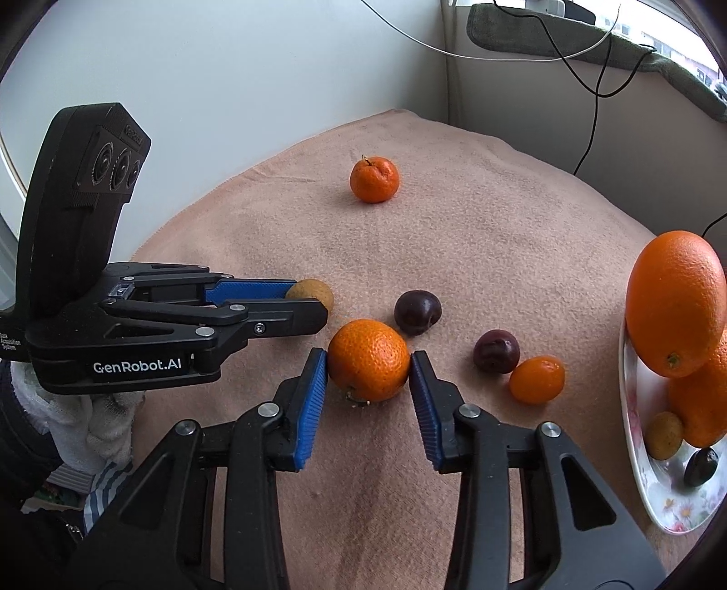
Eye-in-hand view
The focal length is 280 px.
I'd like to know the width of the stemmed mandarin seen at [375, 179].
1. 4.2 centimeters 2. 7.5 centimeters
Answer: 1.
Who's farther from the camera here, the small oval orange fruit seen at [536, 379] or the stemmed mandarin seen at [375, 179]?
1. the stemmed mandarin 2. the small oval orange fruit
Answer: 1.
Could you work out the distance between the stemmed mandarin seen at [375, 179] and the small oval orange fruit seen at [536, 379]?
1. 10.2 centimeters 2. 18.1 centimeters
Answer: 2.
